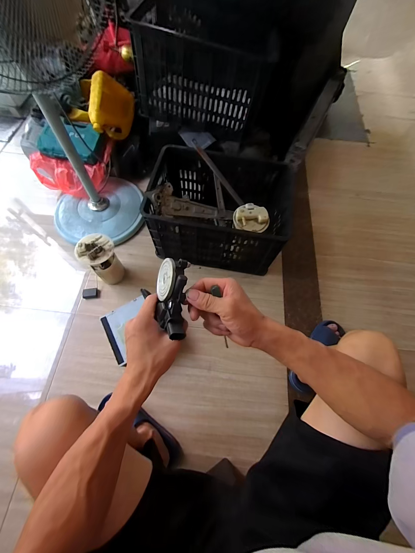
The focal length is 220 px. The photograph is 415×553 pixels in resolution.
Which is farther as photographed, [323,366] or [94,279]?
[94,279]

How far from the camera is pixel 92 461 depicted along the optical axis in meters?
0.274

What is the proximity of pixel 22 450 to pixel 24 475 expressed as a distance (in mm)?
33

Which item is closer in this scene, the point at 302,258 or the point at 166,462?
the point at 166,462

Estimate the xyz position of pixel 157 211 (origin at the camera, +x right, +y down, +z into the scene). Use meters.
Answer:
(-0.165, -0.218, 0.742)

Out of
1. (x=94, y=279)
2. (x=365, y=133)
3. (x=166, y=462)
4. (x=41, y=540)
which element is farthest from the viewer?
(x=365, y=133)

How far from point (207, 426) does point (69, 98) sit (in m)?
1.392

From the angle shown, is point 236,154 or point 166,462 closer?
point 166,462

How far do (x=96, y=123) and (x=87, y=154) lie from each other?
130mm

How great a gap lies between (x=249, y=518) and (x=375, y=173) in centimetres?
170.5

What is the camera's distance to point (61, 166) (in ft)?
3.060

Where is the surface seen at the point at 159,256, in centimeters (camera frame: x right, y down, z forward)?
(-20.9, -8.8, 96.1)

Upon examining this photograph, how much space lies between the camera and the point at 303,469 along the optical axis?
0.395 meters

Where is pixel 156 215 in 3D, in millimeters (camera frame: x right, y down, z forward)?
(-161, -194, 711)

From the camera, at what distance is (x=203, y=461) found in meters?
0.664

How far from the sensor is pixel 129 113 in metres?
1.025

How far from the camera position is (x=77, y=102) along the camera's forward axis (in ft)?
3.156

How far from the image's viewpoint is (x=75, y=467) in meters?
0.272

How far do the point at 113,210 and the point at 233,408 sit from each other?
91.2 centimetres

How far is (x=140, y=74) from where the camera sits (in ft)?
2.566

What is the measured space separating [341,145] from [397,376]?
137.2cm

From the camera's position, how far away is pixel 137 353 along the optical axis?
312 millimetres

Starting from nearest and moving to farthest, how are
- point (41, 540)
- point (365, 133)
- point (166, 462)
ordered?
1. point (41, 540)
2. point (166, 462)
3. point (365, 133)
